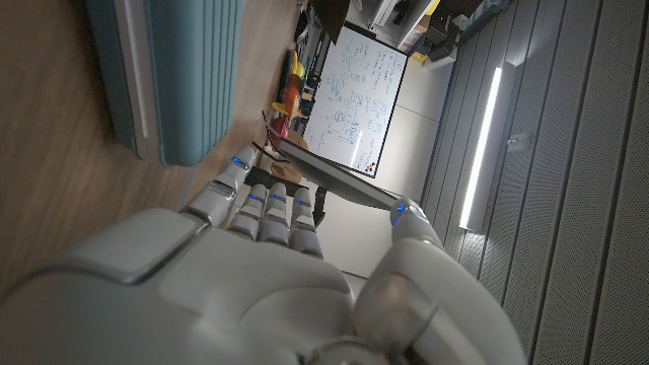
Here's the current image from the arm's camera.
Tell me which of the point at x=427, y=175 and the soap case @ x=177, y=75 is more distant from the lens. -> The point at x=427, y=175
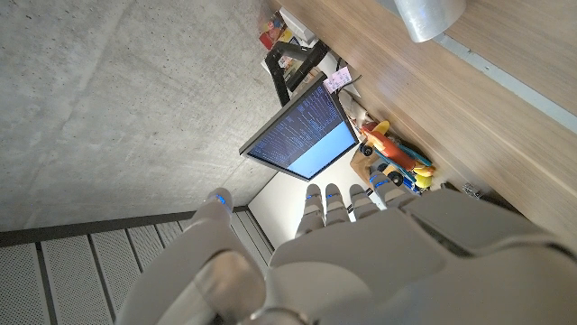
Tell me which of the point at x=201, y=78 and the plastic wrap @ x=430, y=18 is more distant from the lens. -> The point at x=201, y=78
